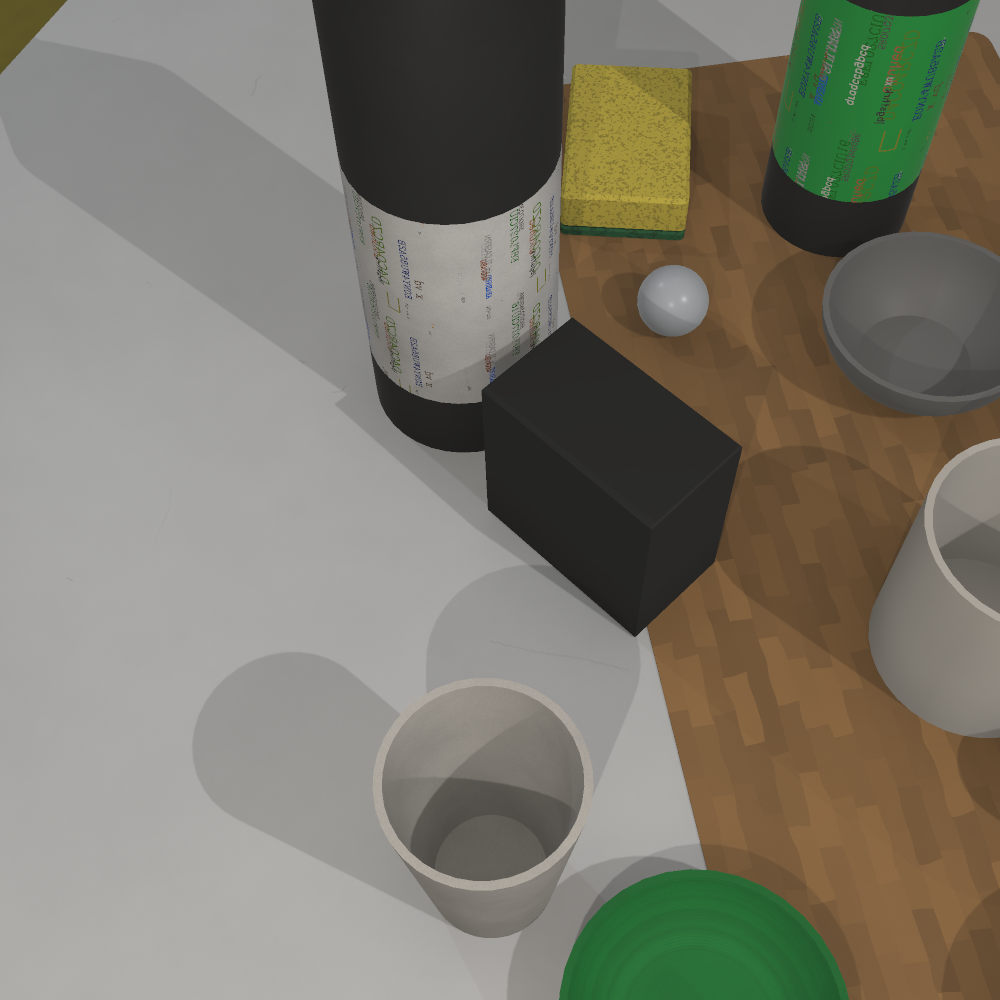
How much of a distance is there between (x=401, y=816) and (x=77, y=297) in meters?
0.359

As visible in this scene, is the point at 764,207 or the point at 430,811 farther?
the point at 764,207

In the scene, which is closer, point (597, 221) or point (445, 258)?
point (445, 258)

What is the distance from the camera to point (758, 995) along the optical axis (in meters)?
0.497

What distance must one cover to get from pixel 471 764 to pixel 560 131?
0.241 meters

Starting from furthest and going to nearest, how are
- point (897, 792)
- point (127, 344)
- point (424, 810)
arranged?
point (127, 344) > point (897, 792) > point (424, 810)

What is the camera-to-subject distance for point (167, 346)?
26.31 inches

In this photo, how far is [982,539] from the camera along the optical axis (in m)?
0.575

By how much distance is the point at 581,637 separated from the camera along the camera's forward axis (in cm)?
58.0

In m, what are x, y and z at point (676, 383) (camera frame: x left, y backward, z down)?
(-0.086, -0.649, -0.057)

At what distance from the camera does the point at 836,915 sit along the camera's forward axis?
0.516m

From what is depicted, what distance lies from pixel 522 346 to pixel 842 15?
19.8 cm

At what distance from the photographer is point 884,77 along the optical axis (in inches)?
23.18

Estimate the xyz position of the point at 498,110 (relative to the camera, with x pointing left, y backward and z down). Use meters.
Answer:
(0.001, -0.458, -0.134)

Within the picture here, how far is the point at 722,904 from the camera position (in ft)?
1.652

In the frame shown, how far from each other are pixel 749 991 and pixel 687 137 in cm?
42.2

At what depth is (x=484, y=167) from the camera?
18.80 inches
